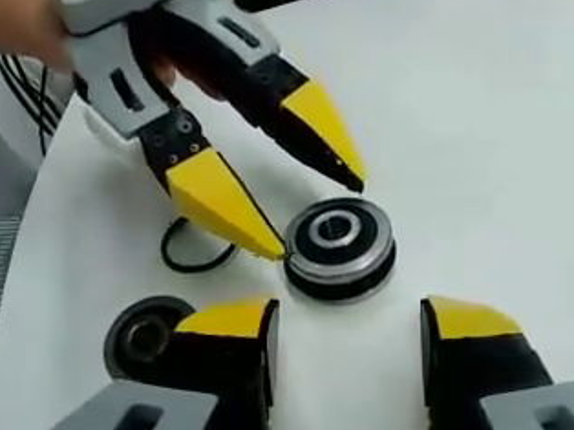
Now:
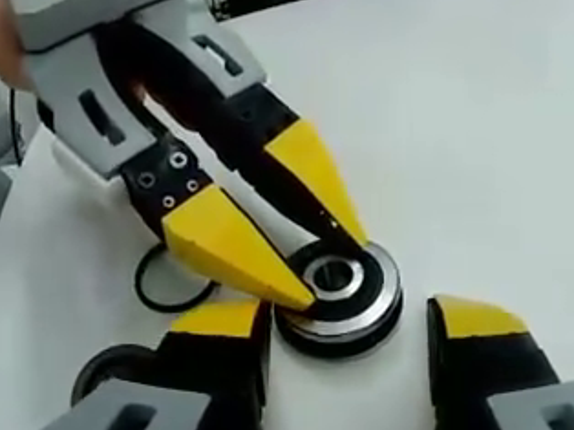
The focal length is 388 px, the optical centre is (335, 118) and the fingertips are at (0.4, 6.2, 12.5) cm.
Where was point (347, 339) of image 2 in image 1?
[345, 280]
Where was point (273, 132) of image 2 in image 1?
[287, 91]
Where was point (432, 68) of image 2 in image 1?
[433, 58]
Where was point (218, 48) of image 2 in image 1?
[239, 27]
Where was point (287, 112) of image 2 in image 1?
[299, 76]
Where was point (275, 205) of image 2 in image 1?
[289, 151]
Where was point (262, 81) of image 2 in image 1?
[277, 52]
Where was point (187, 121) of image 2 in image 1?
[213, 88]
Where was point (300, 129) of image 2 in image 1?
[310, 88]
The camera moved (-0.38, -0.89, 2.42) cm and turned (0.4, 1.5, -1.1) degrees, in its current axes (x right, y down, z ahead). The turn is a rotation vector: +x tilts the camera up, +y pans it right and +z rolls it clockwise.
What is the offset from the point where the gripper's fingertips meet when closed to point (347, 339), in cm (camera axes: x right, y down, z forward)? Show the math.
Same point in image 1: (345, 280)
Lens distortion: too large to triangulate
Depth ≈ 10.2 cm
Right of the camera ≈ 0.4 cm
Down from the camera ≈ 6.6 cm
From the fingertips = (right, down, depth) - fingertips = (0.4, 6.6, 10.2) - (0.4, 6.2, 12.5) = (0.0, 0.4, -2.3) cm
If I closed now, would that point be between the fingertips? yes
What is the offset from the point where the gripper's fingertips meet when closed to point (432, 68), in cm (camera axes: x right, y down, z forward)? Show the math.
Same point in image 1: (433, 58)
Lens distortion: small
Without the rotation = (433, 58) rotated by (-0.4, -1.5, 1.1) degrees = (423, 63)
Disparity in x = 423 - 432 = -9 px, too small to triangulate
Depth ≈ 30.3 cm
Right of the camera ≈ 7.8 cm
Down from the camera ≈ -4.0 cm
From the fingertips = (right, down, depth) - fingertips = (7.8, -4.0, 30.3) - (0.4, 6.2, 12.5) = (7.4, -10.2, 17.8) cm
If I closed now, would that point be between the fingertips? no
